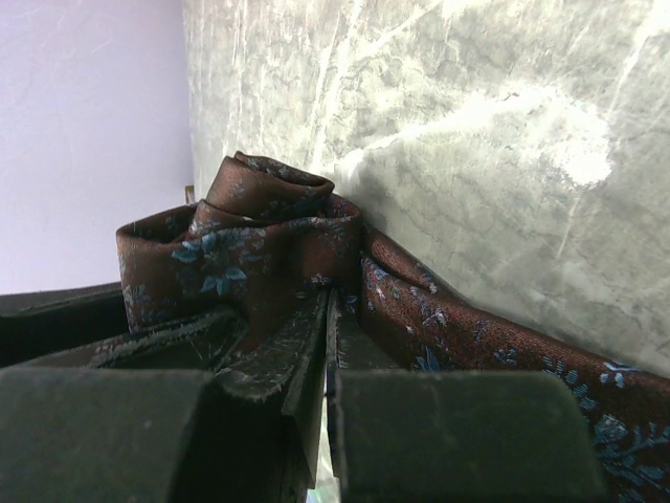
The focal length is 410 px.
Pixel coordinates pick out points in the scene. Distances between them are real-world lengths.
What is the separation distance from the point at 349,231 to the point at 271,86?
0.122m

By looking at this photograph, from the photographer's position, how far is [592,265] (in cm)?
7.5

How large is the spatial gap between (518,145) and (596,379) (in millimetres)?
48

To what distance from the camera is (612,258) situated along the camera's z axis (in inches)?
2.82

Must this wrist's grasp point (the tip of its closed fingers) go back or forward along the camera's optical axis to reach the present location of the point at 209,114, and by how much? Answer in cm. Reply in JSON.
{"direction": "forward", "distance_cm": 22.6}

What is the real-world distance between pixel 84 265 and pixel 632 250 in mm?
700

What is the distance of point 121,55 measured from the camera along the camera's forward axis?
465 mm

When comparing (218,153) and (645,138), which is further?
(218,153)

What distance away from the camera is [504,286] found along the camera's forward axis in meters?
0.095

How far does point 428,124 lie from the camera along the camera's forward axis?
11.0 cm

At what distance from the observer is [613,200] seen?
70mm

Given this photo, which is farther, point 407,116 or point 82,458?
point 407,116

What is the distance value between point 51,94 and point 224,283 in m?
0.487

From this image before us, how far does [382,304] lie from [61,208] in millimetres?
579

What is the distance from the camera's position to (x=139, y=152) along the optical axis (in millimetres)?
542

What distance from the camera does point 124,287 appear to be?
0.389ft

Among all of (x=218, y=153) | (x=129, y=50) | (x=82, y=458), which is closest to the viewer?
(x=82, y=458)

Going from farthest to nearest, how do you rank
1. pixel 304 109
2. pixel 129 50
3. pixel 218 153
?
1. pixel 129 50
2. pixel 218 153
3. pixel 304 109

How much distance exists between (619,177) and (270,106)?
187mm

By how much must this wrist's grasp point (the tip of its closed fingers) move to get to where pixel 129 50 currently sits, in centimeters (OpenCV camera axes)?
(-23.9, -24.5, 31.7)

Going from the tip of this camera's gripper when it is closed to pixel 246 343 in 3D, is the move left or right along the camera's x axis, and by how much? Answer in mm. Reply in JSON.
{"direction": "left", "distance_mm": 26}

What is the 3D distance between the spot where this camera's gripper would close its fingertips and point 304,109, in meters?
0.088

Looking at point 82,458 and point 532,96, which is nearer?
point 82,458

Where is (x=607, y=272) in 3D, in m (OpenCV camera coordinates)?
(0.047, 0.004, 0.073)

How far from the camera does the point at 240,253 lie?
12.3 cm

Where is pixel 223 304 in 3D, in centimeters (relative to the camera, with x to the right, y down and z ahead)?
(-3.7, 1.7, 12.8)

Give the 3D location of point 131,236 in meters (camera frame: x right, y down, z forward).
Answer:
(-0.062, -0.004, 0.120)
